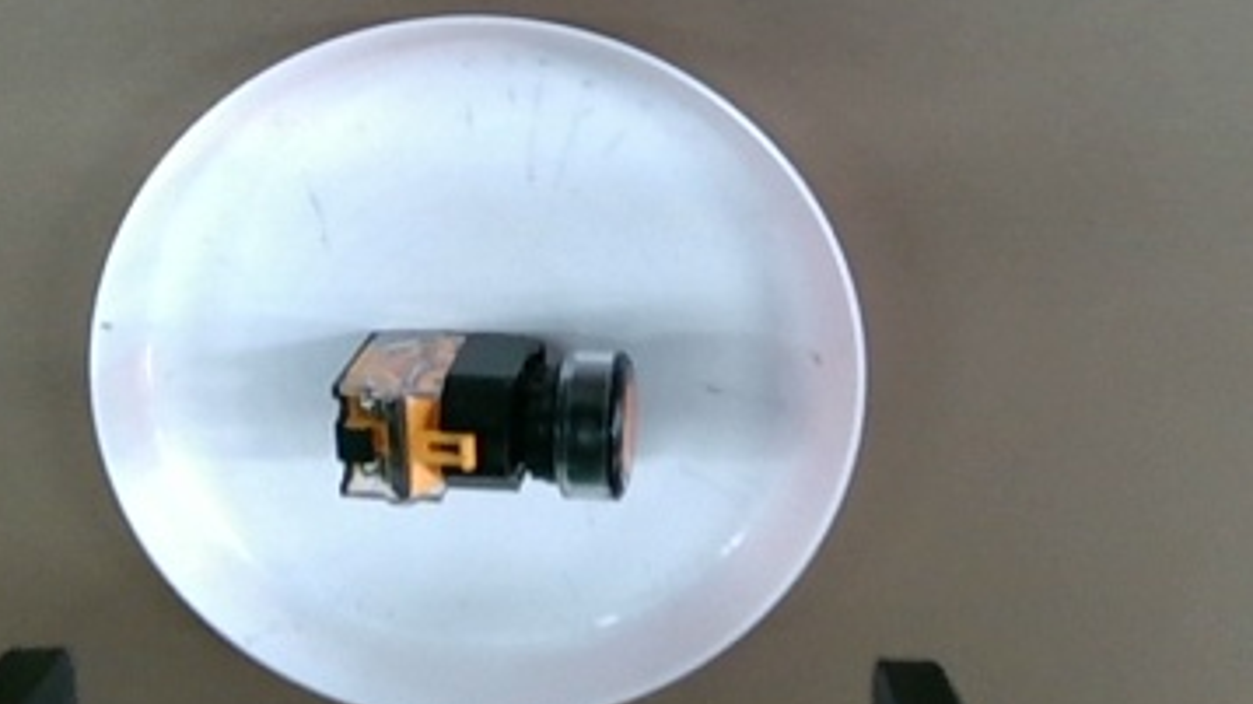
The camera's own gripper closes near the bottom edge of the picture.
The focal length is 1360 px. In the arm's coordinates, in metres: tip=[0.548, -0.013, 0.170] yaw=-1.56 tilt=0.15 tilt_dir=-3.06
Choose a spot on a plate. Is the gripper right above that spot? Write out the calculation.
Plate: at (439, 173)
Going straight down, the gripper lands at: (517, 259)
Offset right in the image ≈ -0.019 m
Offset up in the image ≈ 0.022 m
Image right, in the arm's axes = (cos(yaw), sin(yaw)) = (cos(-1.56), sin(-1.56)) = (0.011, -1.000)
Image up, in the arm's axes = (-sin(yaw), cos(yaw)) = (1.000, 0.011)
Move = offset right × image right + offset up × image up = -0.019 × (0.011, -1.000) + 0.022 × (1.000, 0.011) = (0.022, 0.019) m
New position = tip + move = (0.548, -0.013) + (0.022, 0.019) = (0.570, 0.006) m
Distance to move = √(0.022² + 0.019²) = 0.029 m
Lined up (within 0.02 m)? 0.029 ≥ 0.02, so no
